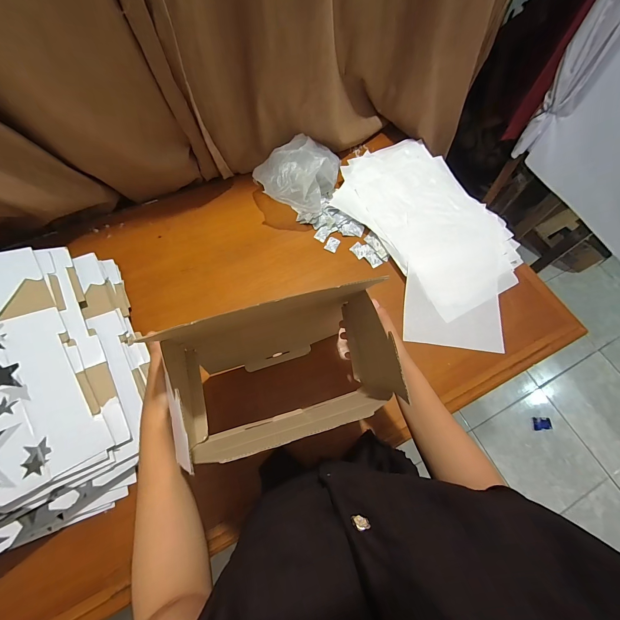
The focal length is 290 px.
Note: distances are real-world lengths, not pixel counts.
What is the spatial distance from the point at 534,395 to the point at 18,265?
69.63 inches

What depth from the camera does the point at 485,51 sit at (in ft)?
2.468

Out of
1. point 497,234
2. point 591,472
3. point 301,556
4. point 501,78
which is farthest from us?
point 501,78

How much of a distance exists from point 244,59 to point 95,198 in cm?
45.3

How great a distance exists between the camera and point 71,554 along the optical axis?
0.508m

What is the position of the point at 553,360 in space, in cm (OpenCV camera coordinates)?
(112.4, 23.6, 135.2)

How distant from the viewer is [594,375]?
4.166 ft

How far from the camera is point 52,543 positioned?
0.503 meters

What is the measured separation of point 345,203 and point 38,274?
651 millimetres

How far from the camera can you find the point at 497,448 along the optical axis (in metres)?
1.204

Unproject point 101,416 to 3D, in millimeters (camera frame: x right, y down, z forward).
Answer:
(-347, 177, 487)

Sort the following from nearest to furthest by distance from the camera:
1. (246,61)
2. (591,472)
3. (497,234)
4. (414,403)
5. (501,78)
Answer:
(414,403)
(246,61)
(497,234)
(591,472)
(501,78)

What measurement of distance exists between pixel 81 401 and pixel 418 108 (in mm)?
951

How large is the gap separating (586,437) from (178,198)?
174.0cm

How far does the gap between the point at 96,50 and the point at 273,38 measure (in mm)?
283

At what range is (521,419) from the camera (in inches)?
48.74

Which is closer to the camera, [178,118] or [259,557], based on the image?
[259,557]

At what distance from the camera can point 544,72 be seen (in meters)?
0.875

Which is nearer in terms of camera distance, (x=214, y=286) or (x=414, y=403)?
(x=414, y=403)

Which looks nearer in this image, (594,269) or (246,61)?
(246,61)

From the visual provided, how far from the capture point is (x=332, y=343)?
614 millimetres

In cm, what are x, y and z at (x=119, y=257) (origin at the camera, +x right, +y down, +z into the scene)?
(-43.9, -12.1, 67.6)

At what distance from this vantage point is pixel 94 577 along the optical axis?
0.514m
